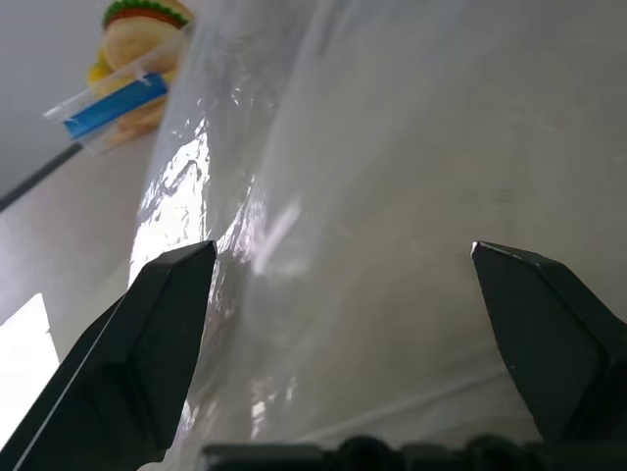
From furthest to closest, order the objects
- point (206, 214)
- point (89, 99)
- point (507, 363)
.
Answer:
1. point (89, 99)
2. point (206, 214)
3. point (507, 363)

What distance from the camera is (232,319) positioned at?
0.109m

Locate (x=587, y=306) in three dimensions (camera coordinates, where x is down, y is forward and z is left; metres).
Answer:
(0.012, 0.068, -0.050)

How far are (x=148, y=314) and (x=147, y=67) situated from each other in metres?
0.356

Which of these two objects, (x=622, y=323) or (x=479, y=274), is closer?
(x=622, y=323)

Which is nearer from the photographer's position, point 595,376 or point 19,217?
point 595,376

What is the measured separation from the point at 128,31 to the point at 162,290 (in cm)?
37.3

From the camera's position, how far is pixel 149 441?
6.8cm

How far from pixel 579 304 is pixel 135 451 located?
0.082 m

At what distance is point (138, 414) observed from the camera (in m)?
0.065

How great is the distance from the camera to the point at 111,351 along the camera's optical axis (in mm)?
60

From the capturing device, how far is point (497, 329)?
0.297ft

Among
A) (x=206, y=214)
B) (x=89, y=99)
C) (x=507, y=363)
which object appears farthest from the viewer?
(x=89, y=99)

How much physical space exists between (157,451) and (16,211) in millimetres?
423

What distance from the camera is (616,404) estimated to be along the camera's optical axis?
61mm

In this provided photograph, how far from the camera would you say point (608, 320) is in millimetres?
65

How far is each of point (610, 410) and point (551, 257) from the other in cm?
4.4

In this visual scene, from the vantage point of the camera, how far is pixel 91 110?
0.368m

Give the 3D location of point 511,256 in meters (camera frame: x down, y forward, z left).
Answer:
(0.004, 0.085, -0.044)

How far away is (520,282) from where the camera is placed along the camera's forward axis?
3.20 inches

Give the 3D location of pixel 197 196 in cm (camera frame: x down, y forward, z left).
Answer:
(-1.4, 13.5, 4.0)

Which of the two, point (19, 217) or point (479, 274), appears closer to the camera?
point (479, 274)
